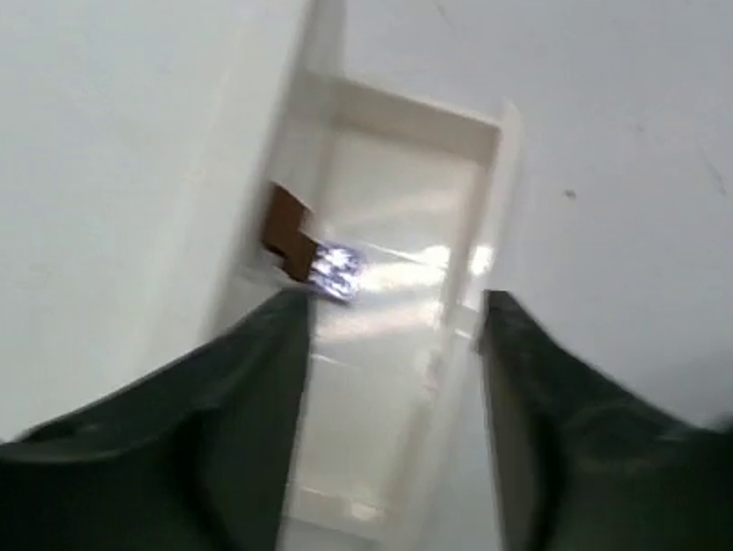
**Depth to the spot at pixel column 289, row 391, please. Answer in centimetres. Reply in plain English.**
The camera sees the spot at pixel column 289, row 391 at a depth of 12.9 centimetres.

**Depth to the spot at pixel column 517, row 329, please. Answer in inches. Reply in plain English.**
The camera sees the spot at pixel column 517, row 329 at a depth of 4.6 inches.

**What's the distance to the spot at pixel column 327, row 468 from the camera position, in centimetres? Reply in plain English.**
The distance between the lens and the spot at pixel column 327, row 468 is 44.7 centimetres.

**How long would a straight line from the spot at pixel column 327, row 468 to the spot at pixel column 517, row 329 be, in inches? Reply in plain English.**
The estimated distance from the spot at pixel column 517, row 329 to the spot at pixel column 327, row 468 is 13.8 inches.

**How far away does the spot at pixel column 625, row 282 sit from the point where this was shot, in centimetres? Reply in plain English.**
The spot at pixel column 625, row 282 is at a depth of 47.3 centimetres.

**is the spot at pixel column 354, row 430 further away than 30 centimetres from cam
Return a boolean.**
True

